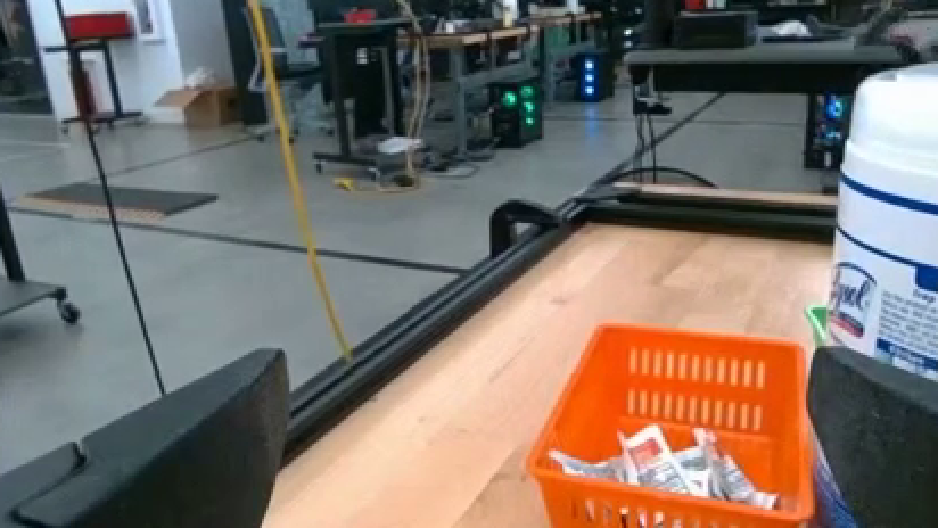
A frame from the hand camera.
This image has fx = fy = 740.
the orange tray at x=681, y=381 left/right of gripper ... right
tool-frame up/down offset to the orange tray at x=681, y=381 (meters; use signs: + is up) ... -0.153
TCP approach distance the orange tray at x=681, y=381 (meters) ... 0.258
